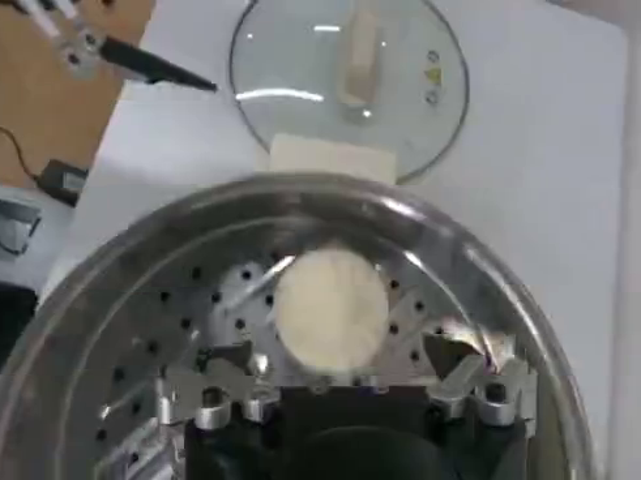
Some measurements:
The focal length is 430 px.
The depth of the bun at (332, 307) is 25.4 centimeters.
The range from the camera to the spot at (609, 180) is 51.5 centimeters.
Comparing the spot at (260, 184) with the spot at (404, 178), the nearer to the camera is the spot at (260, 184).
